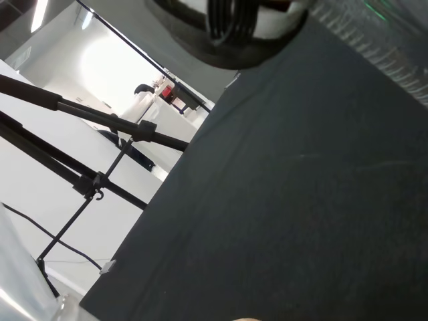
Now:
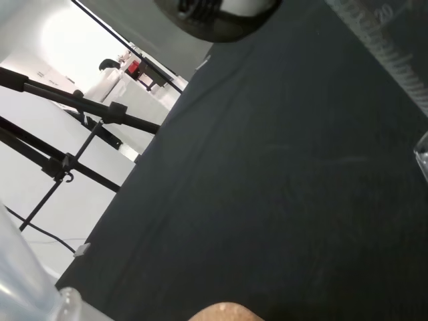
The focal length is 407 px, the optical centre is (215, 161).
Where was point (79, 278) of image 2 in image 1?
[104, 295]
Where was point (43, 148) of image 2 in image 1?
[75, 167]
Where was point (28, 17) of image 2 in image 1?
[68, 45]
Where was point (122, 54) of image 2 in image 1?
[157, 79]
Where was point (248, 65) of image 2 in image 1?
[277, 78]
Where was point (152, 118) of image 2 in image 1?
[183, 137]
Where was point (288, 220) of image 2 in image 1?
[318, 230]
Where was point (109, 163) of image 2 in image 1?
[141, 184]
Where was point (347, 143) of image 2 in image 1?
[383, 146]
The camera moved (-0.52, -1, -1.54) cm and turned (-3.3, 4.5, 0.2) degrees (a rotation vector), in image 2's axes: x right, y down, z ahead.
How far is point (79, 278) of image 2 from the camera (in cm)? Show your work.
Same point in image 1: (104, 295)
Lens distortion: small
Without the rotation = (104, 295) rotated by (3.3, -4.5, -0.2) degrees = (72, 273)
Disparity in x = 72 - 79 = -7 px, too small to triangulate
Estimated depth ~ 50.2 cm
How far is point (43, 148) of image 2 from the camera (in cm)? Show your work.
Same point in image 1: (75, 167)
Lens distortion: small
Without the rotation = (75, 167) rotated by (3.3, -4.5, -0.2) degrees = (38, 144)
Disparity in x = 38 - 43 = -5 px, too small to triangulate
Estimated depth ~ 93.0 cm
